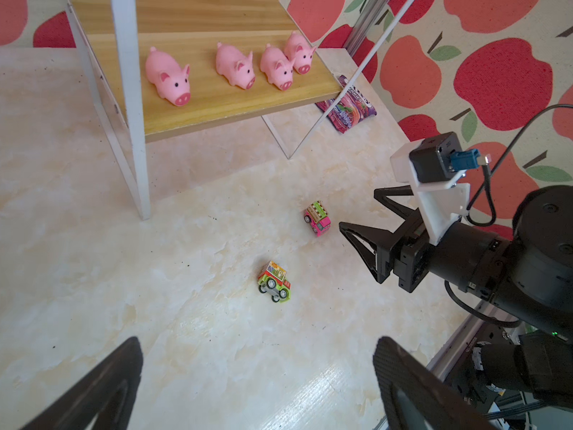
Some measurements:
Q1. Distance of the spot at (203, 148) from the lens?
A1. 16.1 inches

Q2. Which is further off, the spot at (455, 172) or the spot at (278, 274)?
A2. the spot at (278, 274)

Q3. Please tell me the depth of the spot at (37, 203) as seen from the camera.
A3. 10.7 inches

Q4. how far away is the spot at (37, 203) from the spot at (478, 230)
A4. 19.8 inches

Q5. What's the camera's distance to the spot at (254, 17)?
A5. 13.2 inches

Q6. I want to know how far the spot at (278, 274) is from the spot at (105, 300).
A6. 8.7 inches

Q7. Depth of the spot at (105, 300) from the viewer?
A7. 10.5 inches

